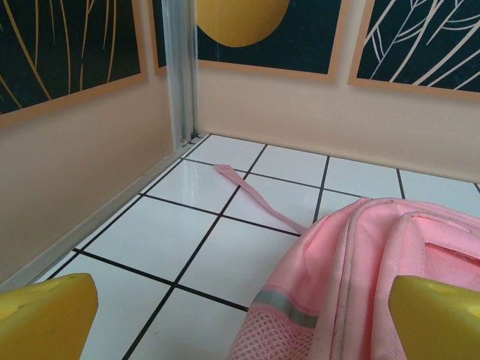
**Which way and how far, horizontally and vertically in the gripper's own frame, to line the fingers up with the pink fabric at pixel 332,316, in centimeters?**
right 5.0cm, then down 6.5cm

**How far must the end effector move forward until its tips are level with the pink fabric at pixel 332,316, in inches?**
1.7in

